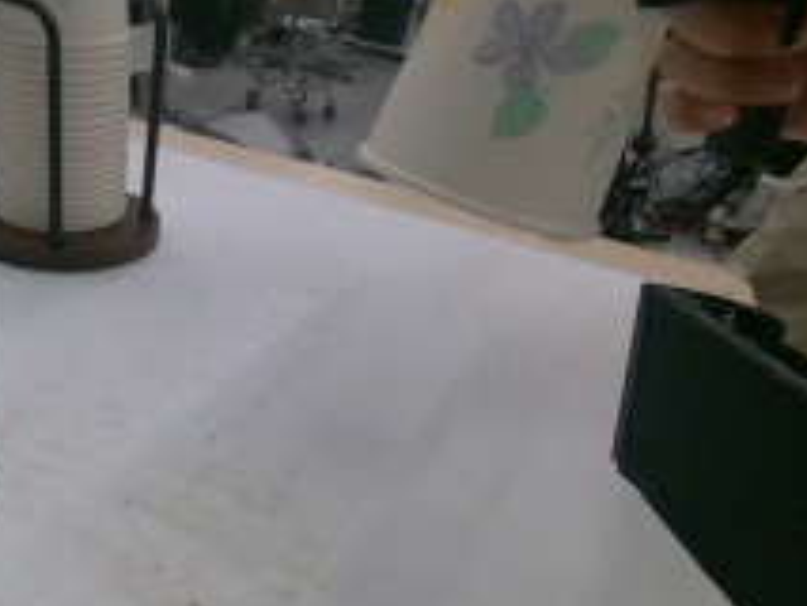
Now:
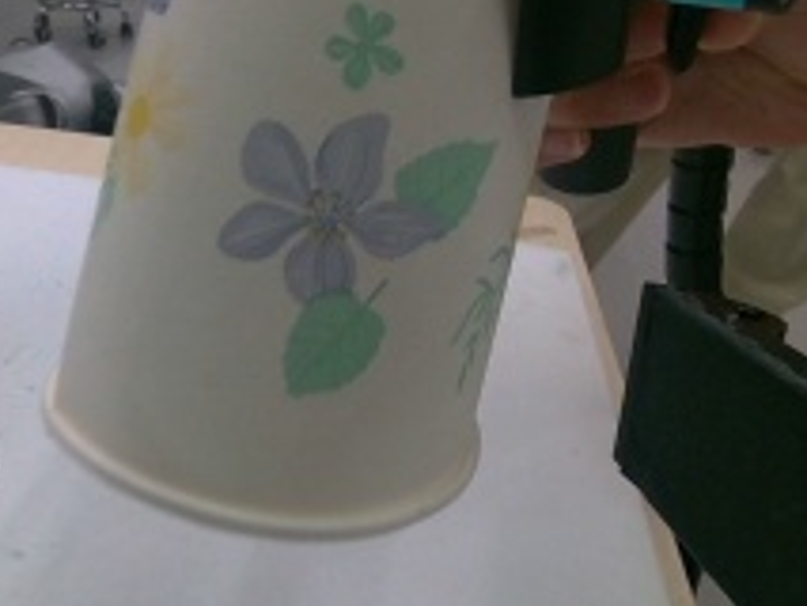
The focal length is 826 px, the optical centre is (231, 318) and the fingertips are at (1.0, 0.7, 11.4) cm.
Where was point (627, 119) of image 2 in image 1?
[770, 100]
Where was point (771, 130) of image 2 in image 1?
out of view
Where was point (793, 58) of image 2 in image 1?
out of view
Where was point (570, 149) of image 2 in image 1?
[722, 118]
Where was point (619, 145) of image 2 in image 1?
[766, 122]
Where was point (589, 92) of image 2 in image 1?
[733, 69]
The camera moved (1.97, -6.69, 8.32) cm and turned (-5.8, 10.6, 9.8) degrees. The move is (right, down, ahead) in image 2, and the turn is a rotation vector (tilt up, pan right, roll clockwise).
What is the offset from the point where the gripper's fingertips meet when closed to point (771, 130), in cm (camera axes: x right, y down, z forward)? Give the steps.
Same point in image 1: out of view, so can't triangulate
Estimated depth ≈ 21.5 cm
Right of the camera = (x − centre x) × depth / focal length = (771 − 231) × 21.5 / 826 = 14.1 cm
Down from the camera = (y − centre y) × depth / focal length = (130 − 318) × 21.5 / 826 = -4.9 cm
From the fingertips = (right, down, depth) − fingertips = (14.1, -4.9, 21.5) − (1.0, 0.7, 11.4) = (13.1, -5.6, 10.1) cm
Between the fingers? no
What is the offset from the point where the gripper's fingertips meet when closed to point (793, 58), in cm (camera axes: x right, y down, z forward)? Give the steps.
Same point in image 1: out of view, so can't triangulate
Estimated depth ≈ 19.7 cm
Right of the camera ≈ 13.6 cm
Down from the camera ≈ -6.3 cm
From the fingertips = (right, down, depth) − fingertips = (13.6, -6.3, 19.7) − (1.0, 0.7, 11.4) = (12.6, -7.0, 8.3) cm
Between the fingers? no
